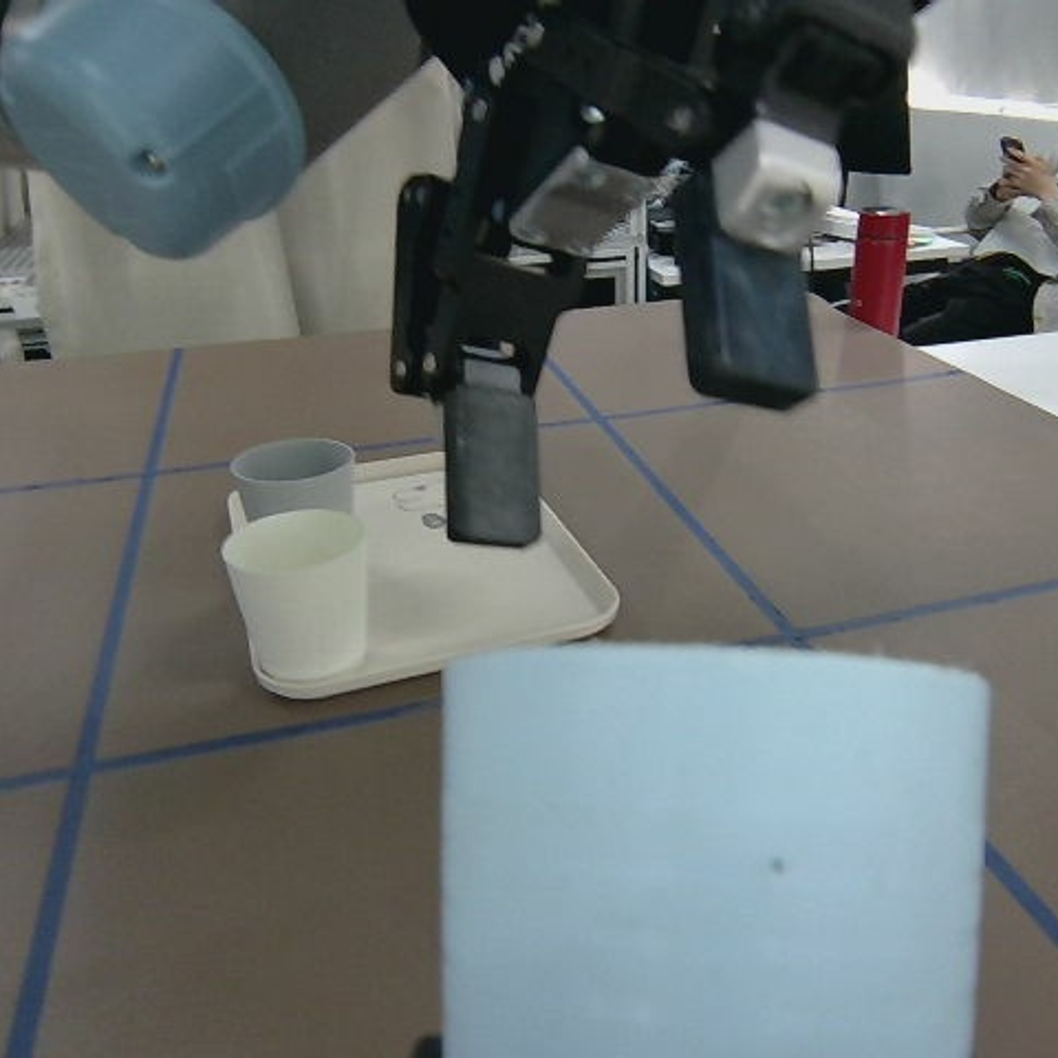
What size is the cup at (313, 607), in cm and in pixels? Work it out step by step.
Real size ≈ 9.3 cm
Opposite edges: (284, 515), (334, 670)
Apparent size = √((334 − 284)² + (670 − 515)²) = 163 px
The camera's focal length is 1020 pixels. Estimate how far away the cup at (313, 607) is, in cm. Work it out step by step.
Depth = focal length × real size ÷ apparent size = 1020 × 9.3 ÷ 163 = 58.2 cm
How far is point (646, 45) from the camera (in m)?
0.217
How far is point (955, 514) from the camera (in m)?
0.763
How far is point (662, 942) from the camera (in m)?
0.097
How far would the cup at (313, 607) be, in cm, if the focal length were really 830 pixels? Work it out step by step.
Depth = focal length × real size ÷ apparent size = 830 × 9.3 ÷ 163 = 47.4 cm
